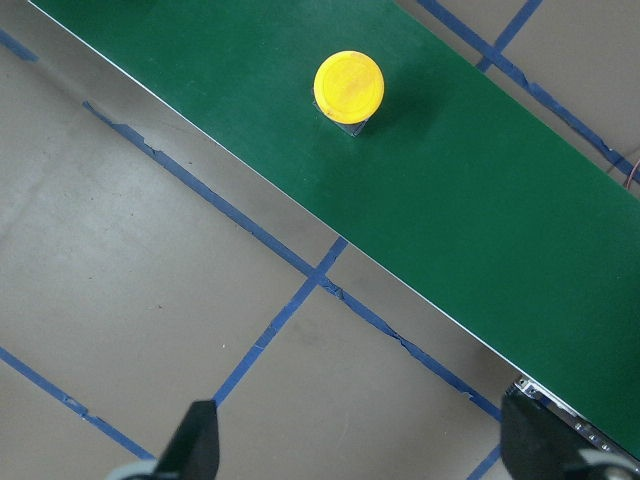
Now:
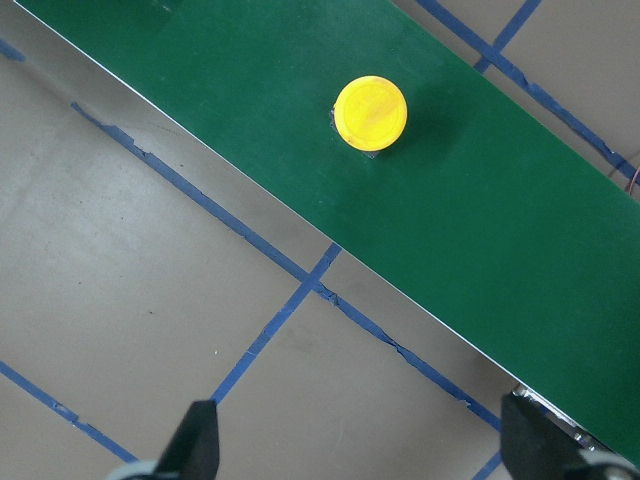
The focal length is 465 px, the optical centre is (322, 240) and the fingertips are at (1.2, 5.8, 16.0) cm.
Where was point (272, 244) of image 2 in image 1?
[279, 240]
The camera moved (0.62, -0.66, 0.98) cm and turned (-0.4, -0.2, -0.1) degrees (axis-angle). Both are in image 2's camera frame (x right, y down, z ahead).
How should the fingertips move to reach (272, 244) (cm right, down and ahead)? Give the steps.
Match in image 1: (279, 240)
Lens distortion: small
Corrected for the turn = (279, 240) rotated by (0.4, 0.2, 0.1) degrees = (281, 237)
Disparity in x = 281 - 272 = 9 px, too small to triangulate
Estimated depth ≈ 40.5 cm
Right of the camera = (x - centre x) * depth / focal length = (272 - 322) * 40.5 / 465 = -4.4 cm
Down from the camera = (y - centre y) * depth / focal length = (244 - 240) * 40.5 / 465 = 0.3 cm
From the fingertips = (right, down, depth) - fingertips = (-4.4, 0.3, 40.5) - (1.2, 5.8, 16.0) = (-5.6, -5.5, 24.5) cm
Is that point where the fingertips would close? no
